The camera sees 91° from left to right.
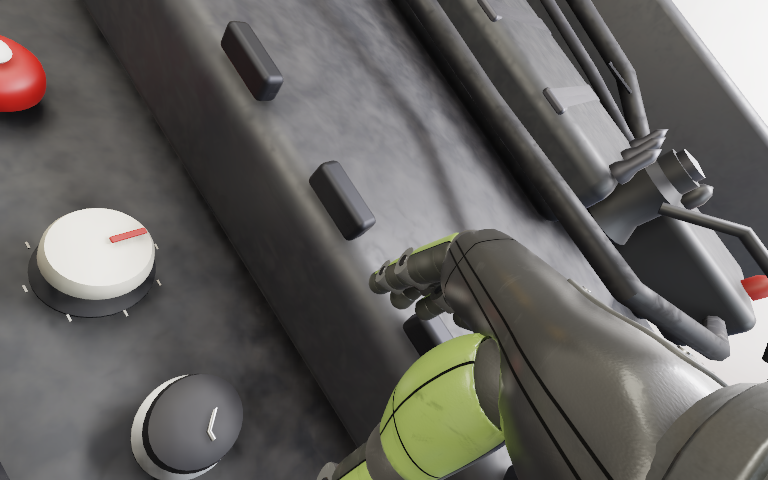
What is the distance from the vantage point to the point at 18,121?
1.600ft

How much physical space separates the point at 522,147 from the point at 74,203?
0.634 m

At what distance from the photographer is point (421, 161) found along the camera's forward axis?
0.619 meters

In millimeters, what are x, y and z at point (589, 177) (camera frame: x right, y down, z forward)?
(384, -117, 704)

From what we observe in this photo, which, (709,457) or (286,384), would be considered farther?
(286,384)

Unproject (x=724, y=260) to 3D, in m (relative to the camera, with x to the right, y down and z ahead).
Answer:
(0.817, 0.049, 0.903)

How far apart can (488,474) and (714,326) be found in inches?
24.75

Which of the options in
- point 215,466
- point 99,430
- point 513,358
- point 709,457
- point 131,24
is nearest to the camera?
point 709,457

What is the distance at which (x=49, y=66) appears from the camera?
54.4 centimetres

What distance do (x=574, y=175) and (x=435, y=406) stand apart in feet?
2.397

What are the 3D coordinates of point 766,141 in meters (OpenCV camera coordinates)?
(1.116, -0.287, 1.099)

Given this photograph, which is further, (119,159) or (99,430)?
(119,159)

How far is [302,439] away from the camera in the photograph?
522 millimetres

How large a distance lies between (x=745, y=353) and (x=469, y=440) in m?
3.008

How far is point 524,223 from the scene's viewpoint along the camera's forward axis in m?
0.748

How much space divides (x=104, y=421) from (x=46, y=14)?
0.607 m

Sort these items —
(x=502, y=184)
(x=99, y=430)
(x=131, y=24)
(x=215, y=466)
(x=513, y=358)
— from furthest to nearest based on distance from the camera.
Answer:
1. (x=502, y=184)
2. (x=131, y=24)
3. (x=215, y=466)
4. (x=99, y=430)
5. (x=513, y=358)

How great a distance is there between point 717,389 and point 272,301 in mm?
525

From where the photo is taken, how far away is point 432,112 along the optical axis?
72.5 centimetres

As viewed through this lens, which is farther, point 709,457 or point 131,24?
point 131,24

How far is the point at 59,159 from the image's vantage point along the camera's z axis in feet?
1.629

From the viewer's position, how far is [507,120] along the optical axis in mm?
611

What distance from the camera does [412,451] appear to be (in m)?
0.101
